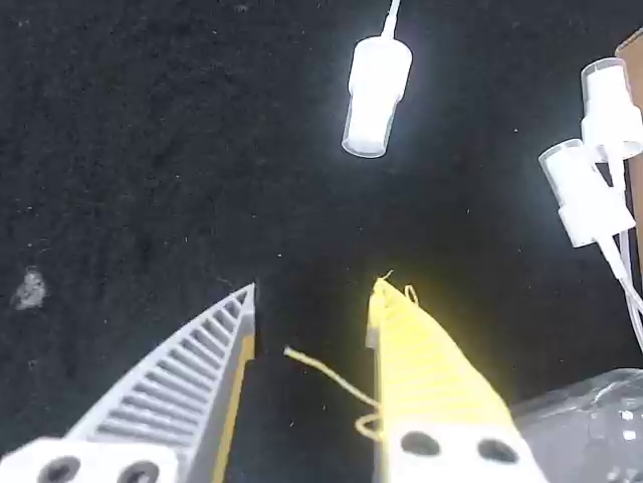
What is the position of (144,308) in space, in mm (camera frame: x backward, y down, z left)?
(-161, 26, 58)

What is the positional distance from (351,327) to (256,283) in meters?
0.04

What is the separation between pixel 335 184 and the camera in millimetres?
184

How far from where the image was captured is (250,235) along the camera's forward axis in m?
0.17

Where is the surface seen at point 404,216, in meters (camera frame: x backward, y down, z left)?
(-0.185, -0.007, -0.038)

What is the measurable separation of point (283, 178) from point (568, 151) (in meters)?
0.12

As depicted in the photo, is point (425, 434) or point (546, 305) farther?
point (546, 305)

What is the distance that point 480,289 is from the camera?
18.3cm

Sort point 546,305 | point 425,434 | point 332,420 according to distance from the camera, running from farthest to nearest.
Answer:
1. point 546,305
2. point 332,420
3. point 425,434

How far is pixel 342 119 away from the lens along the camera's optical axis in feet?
0.63

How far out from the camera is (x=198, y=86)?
0.18m

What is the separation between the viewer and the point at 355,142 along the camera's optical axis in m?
0.18

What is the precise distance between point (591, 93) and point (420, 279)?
116 millimetres

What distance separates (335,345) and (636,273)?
13.6 centimetres

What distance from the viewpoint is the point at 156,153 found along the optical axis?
0.575 ft

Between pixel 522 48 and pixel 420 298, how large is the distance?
130mm

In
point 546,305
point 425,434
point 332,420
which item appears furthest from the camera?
point 546,305

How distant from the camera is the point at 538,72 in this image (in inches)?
8.35

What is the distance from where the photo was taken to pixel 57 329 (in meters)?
0.15

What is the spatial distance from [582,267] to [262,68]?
157mm

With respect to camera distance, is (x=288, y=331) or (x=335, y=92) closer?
(x=288, y=331)

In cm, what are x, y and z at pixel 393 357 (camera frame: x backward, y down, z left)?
(-10.3, 2.7, -1.9)
